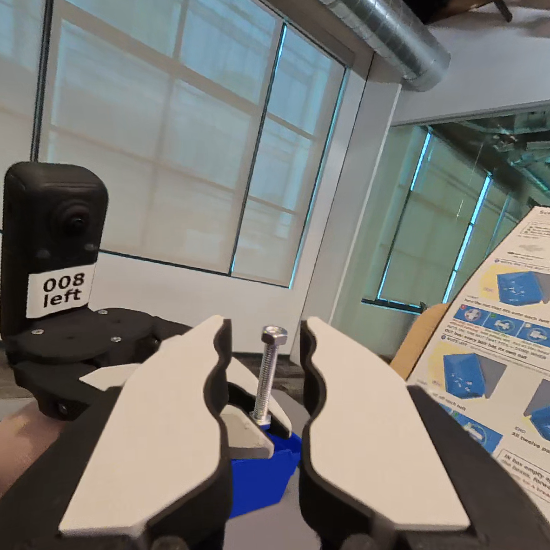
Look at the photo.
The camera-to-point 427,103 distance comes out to 11.2 ft.
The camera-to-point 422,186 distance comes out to 15.7 ft.
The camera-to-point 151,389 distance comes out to 0.3 ft.
